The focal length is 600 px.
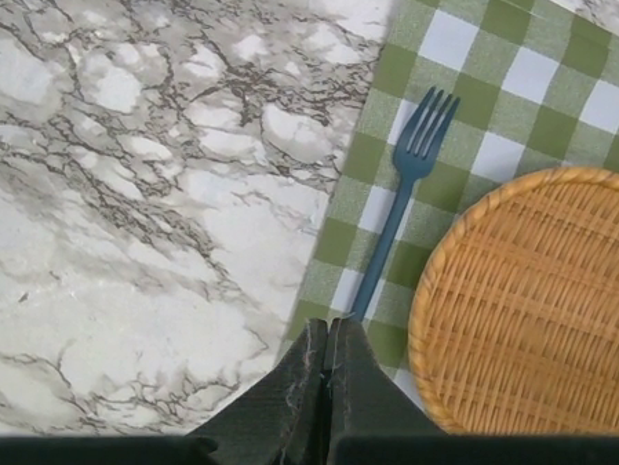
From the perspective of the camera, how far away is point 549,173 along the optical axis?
306mm

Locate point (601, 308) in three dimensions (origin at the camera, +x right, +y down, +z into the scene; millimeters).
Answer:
(174, 45, 338)

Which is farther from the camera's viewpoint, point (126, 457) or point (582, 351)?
point (582, 351)

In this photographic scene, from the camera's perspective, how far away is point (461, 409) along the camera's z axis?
332mm

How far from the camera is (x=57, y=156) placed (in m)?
0.31

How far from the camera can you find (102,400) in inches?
13.12

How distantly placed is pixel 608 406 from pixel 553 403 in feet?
0.12

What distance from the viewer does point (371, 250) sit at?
32.8cm

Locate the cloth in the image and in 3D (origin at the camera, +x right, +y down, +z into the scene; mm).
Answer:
[546,71], at (129, -87, 316)

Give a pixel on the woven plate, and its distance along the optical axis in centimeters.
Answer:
(557, 300), 33.6 centimeters

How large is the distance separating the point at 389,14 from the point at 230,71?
86 mm

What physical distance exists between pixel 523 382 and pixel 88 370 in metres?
0.24

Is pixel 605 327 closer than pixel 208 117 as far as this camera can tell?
No

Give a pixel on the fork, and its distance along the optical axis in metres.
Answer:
(394, 215), 0.319 metres

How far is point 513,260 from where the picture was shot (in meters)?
0.33

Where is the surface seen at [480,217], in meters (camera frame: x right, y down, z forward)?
(0.090, -0.008, 0.306)

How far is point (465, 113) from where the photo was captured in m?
0.32

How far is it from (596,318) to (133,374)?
0.27 metres

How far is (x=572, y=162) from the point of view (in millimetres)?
330

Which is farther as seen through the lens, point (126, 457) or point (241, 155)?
point (241, 155)
